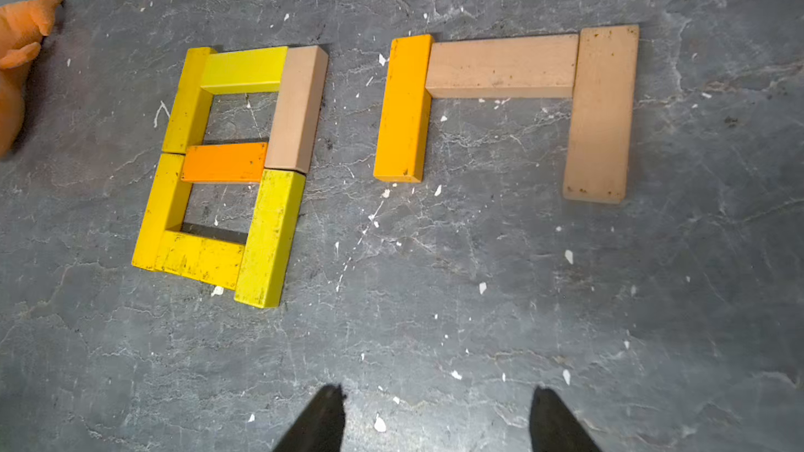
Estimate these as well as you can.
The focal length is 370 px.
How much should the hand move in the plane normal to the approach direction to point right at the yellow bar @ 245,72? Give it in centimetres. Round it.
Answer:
In the tool frame, pointing the fingers straight at the yellow bar @ 245,72 calls for a shift of 16 centimetres left and 4 centimetres up.
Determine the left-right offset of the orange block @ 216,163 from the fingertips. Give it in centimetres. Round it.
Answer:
Estimate: 18 centimetres left.
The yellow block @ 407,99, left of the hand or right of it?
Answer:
Left for the yellow block @ 407,99.
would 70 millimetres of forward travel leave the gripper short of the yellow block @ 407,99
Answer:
yes
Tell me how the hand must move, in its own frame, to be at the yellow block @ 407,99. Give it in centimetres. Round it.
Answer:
Move the gripper 2 centimetres left, 3 centimetres up and 18 centimetres forward.
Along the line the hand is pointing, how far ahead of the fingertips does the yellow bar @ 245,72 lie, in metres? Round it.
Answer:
Around 0.25 metres to go.
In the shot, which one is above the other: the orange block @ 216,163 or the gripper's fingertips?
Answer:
In the shot, the orange block @ 216,163 is above the gripper's fingertips.
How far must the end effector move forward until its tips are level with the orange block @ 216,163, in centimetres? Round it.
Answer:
I'd say 21 centimetres.
